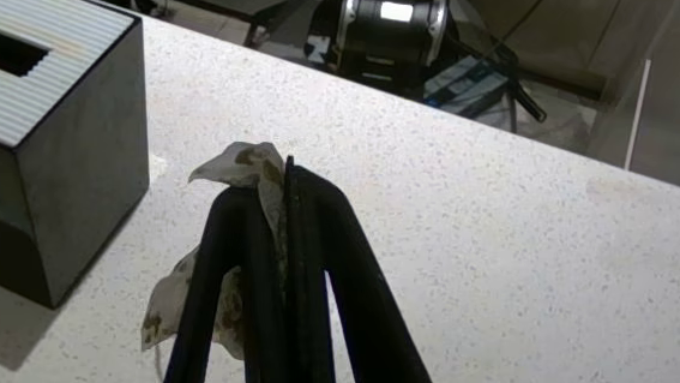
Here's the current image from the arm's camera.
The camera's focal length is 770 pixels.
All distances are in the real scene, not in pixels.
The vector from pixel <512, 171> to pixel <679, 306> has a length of 0.15 m.
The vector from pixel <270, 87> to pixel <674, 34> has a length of 0.77 m.
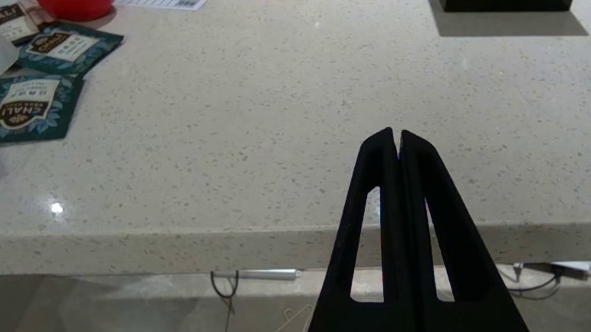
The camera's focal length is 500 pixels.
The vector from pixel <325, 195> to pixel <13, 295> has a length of 1.22 m.
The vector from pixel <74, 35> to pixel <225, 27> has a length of 0.14 m.
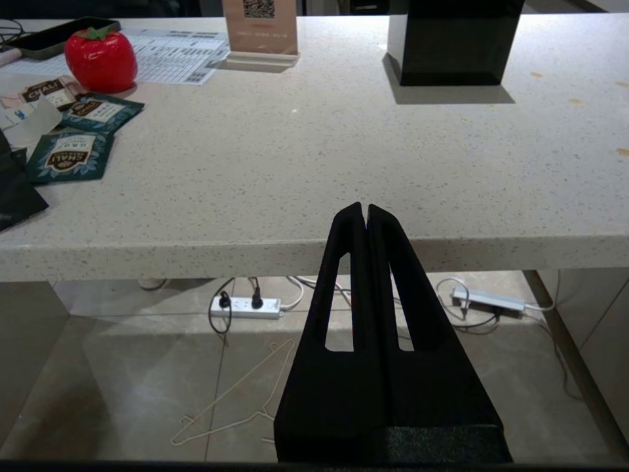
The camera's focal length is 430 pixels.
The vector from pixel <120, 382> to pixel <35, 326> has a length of 0.29 m.
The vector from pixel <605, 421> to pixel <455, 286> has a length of 0.55 m.
